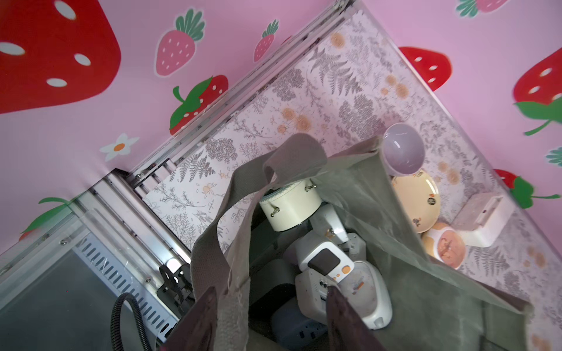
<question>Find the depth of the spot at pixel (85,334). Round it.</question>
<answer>34 centimetres</answer>
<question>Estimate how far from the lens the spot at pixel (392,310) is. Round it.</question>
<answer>28 centimetres</answer>
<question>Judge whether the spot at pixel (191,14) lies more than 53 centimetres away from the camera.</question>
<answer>No</answer>
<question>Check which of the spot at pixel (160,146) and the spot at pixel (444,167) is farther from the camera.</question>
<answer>The spot at pixel (444,167)</answer>
